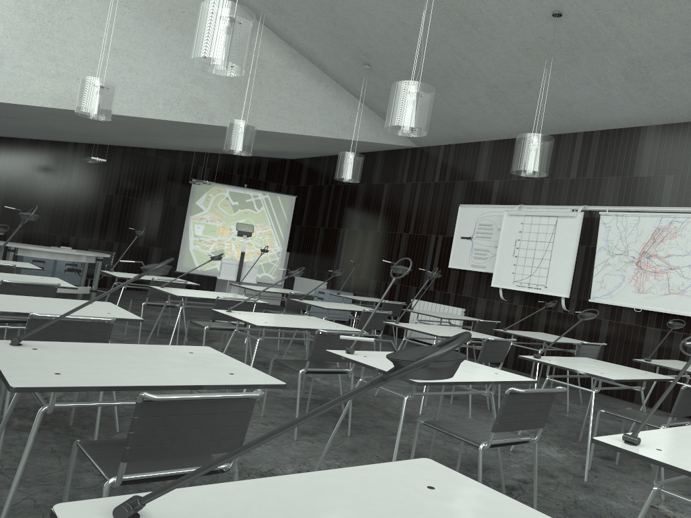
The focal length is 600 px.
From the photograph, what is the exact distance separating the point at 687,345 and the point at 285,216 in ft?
32.5

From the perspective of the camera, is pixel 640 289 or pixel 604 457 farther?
pixel 640 289

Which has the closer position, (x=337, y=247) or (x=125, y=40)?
(x=125, y=40)

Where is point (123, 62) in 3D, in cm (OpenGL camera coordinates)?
(-268, 238, -725)

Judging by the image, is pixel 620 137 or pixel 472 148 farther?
pixel 472 148

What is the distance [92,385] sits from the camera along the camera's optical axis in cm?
178

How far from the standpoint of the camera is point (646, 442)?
208 cm

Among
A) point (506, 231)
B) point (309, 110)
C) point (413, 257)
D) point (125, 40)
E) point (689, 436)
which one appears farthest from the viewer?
point (413, 257)

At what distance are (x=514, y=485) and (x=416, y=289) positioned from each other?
6380 mm

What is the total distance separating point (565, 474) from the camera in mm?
3789

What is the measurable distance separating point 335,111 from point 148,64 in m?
2.88

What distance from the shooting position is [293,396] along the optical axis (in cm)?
479

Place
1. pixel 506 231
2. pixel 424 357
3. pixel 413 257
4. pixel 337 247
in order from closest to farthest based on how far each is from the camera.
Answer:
pixel 424 357 < pixel 506 231 < pixel 413 257 < pixel 337 247

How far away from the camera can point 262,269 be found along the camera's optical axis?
11.7m

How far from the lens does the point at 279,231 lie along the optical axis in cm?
1177

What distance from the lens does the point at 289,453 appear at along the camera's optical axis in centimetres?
343

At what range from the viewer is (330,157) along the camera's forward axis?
40.2ft

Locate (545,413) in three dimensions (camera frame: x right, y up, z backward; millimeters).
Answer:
(935, -720, -2796)

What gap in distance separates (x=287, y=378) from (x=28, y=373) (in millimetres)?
3771

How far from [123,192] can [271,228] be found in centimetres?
285

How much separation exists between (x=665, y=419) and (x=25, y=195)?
10132mm

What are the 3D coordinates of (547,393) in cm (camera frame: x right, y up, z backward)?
(93, -62, -275)

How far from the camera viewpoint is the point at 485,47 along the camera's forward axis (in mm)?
6941
